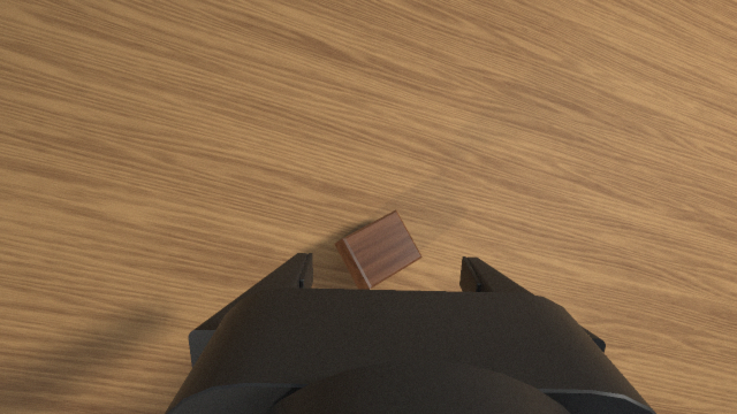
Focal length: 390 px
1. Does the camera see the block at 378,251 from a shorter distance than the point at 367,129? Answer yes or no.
yes
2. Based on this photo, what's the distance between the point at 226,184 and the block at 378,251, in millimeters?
98
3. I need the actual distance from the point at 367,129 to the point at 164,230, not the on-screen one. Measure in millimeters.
139
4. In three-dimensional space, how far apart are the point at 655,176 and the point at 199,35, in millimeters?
368
